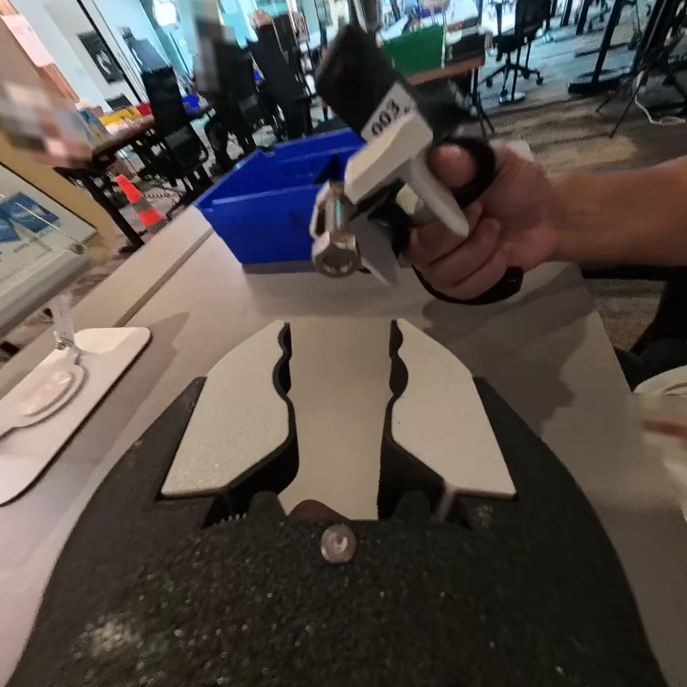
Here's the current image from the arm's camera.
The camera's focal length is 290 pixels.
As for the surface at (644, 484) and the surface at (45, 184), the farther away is the surface at (45, 184).
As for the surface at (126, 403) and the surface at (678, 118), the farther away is the surface at (678, 118).
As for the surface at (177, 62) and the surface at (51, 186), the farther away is the surface at (177, 62).
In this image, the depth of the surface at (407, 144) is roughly one hundred nineteen millimetres.
